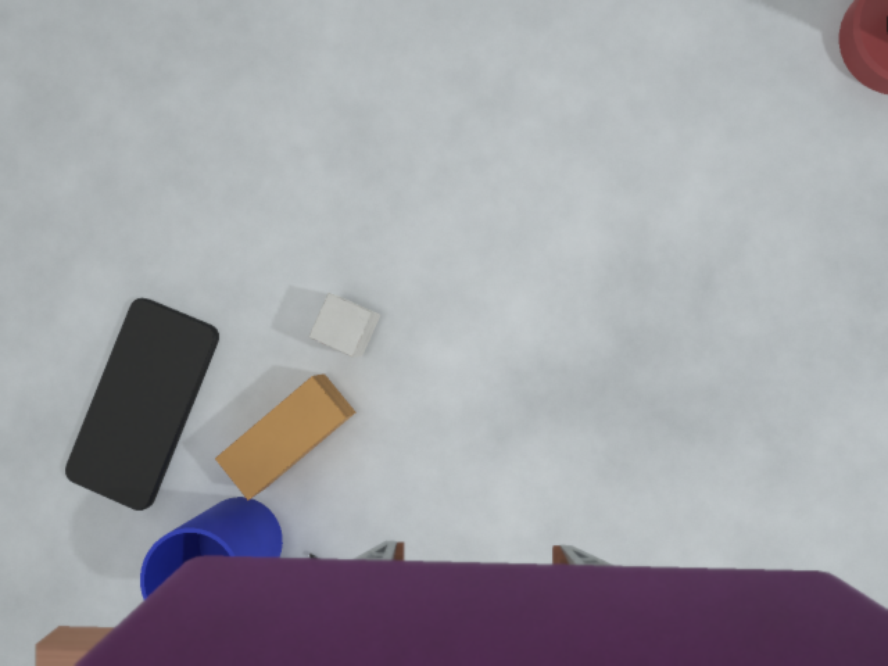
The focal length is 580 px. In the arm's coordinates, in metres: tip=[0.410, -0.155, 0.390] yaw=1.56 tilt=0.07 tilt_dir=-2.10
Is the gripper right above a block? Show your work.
Block: pixel (285, 434)
Where the gripper would land: (479, 413)
Offset right in the picture ≈ -0.145 m
Offset up in the picture ≈ -0.017 m
Picture right, in the arm's axes = (cos(yaw), sin(yaw)) = (cos(1.56), sin(1.56)) = (0.011, 1.000)
Picture up, in the arm's axes = (-sin(yaw), cos(yaw)) = (-1.000, 0.011)
Move = offset right × picture right + offset up × picture up = -0.145 × (0.011, 1.000) + (-0.017) × (-1.000, 0.011) = (0.015, -0.145) m
Target = tip + move = (0.410, -0.155) + (0.015, -0.145) = (0.425, -0.300) m
Distance to move = √(0.015² + (-0.145)²) = 0.146 m
Lined up (within 0.02 m)? 0.146 ≥ 0.02, so no
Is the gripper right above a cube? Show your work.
Cube: pixel (344, 325)
Where the gripper would land: (479, 413)
Offset right in the picture ≈ -0.102 m
Offset up in the picture ≈ 0.066 m
Picture right, in the arm's axes = (cos(yaw), sin(yaw)) = (cos(1.56), sin(1.56)) = (0.011, 1.000)
Picture up, in the arm's axes = (-sin(yaw), cos(yaw)) = (-1.000, 0.011)
Move = offset right × picture right + offset up × picture up = -0.102 × (0.011, 1.000) + 0.066 × (-1.000, 0.011) = (-0.067, -0.101) m
Target = tip + move = (0.410, -0.155) + (-0.067, -0.101) = (0.343, -0.256) m
Distance to move = √((-0.067)² + (-0.101)²) = 0.121 m
Lined up (within 0.02 m)? 0.121 ≥ 0.02, so no
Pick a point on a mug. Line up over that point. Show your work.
Mug: pixel (221, 523)
Where the gripper would land: (479, 413)
Offset right in the picture ≈ -0.179 m
Offset up in the picture ≈ -0.076 m
Picture right, in the arm's axes = (cos(yaw), sin(yaw)) = (cos(1.56), sin(1.56)) = (0.011, 1.000)
Picture up, in the arm's axes = (-sin(yaw), cos(yaw)) = (-1.000, 0.011)
Move = offset right × picture right + offset up × picture up = -0.179 × (0.011, 1.000) + (-0.076) × (-1.000, 0.011) = (0.074, -0.180) m
Target = tip + move = (0.410, -0.155) + (0.074, -0.180) = (0.484, -0.335) m
Distance to move = √(0.074² + (-0.180)²) = 0.195 m
Already lined up (within 0.02 m)? 0.195 ≥ 0.02, so no
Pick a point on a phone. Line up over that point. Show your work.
Phone: pixel (142, 404)
Where the gripper would land: (479, 413)
Offset right in the picture ≈ -0.272 m
Offset up in the picture ≈ 0.000 m
Picture right, in the arm's axes = (cos(yaw), sin(yaw)) = (cos(1.56), sin(1.56)) = (0.011, 1.000)
Picture up, in the arm's axes = (-sin(yaw), cos(yaw)) = (-1.000, 0.011)
Move = offset right × picture right + offset up × picture up = -0.272 × (0.011, 1.000) + 0.000 × (-1.000, 0.011) = (-0.003, -0.272) m
Target = tip + move = (0.410, -0.155) + (-0.003, -0.272) = (0.407, -0.427) m
Distance to move = √((-0.003)² + (-0.272)²) = 0.272 m
Already lined up (within 0.02 m)? 0.272 ≥ 0.02, so no
